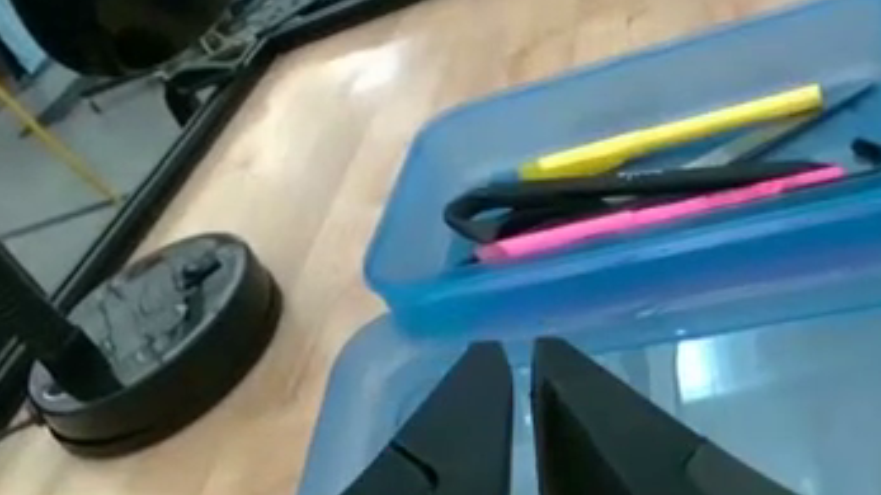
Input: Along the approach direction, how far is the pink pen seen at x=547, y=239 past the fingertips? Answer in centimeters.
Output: 20.6 cm in the pointing direction.
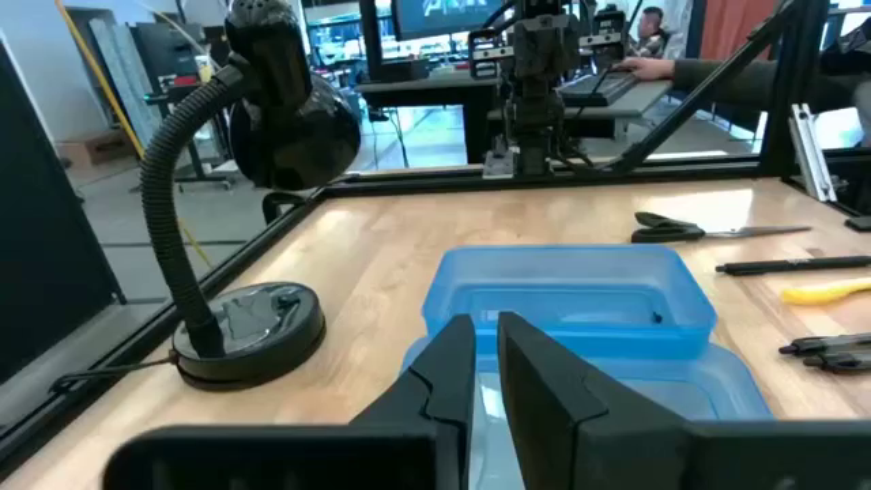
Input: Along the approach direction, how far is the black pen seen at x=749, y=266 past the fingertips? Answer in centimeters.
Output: 30.6 cm in the pointing direction.
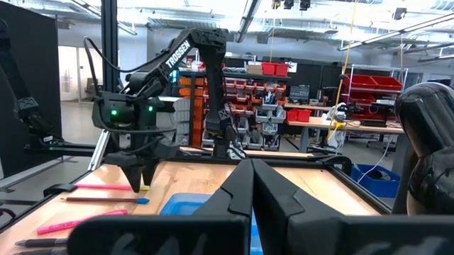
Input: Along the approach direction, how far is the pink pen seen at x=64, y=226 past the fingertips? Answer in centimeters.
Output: 21.2 cm in the pointing direction.
